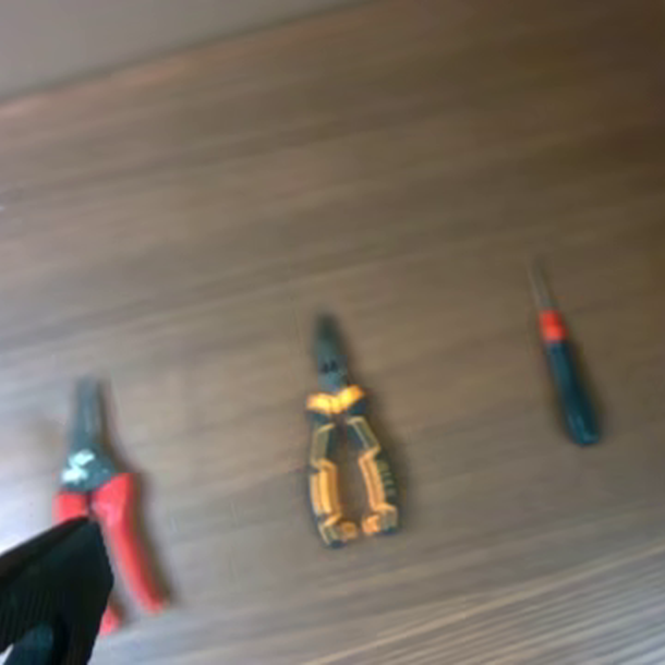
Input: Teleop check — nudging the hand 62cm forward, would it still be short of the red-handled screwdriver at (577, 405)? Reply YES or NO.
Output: NO
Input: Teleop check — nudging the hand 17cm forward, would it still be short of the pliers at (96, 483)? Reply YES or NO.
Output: YES
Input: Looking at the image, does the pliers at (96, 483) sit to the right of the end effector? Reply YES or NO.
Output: NO
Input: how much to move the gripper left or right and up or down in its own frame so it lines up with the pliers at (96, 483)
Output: left: 21.0cm; down: 19.3cm
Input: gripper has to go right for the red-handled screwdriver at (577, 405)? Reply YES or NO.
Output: YES
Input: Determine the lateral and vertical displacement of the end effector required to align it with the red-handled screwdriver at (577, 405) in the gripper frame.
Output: right: 12.1cm; down: 15.1cm
